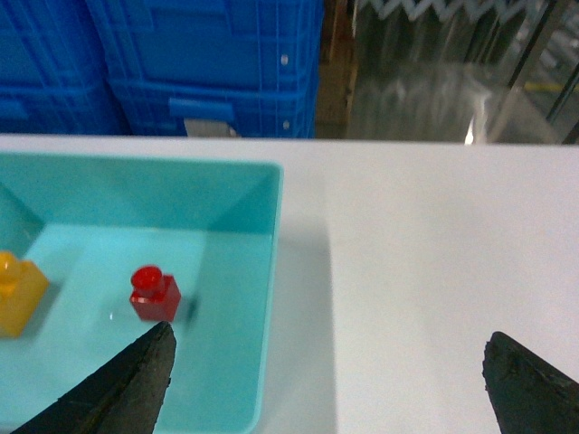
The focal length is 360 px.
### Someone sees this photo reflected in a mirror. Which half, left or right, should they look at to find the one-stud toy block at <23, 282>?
right

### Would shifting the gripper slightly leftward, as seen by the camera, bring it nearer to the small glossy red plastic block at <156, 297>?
yes

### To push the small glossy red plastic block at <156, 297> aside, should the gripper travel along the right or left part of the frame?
left

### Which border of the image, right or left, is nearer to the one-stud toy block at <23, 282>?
left

